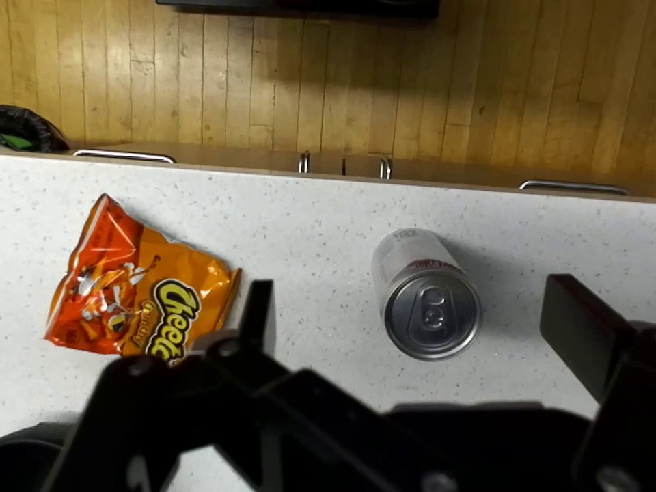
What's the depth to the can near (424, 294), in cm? Approx. 27.1 centimetres.
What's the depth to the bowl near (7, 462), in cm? Approx. 36.1 centimetres.
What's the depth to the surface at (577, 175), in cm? Approx. 122.9 centimetres.
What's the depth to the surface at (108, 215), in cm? Approx. 34.4 centimetres.
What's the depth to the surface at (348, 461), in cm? Approx. 7.7 centimetres.
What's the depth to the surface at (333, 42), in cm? Approx. 118.0 centimetres.
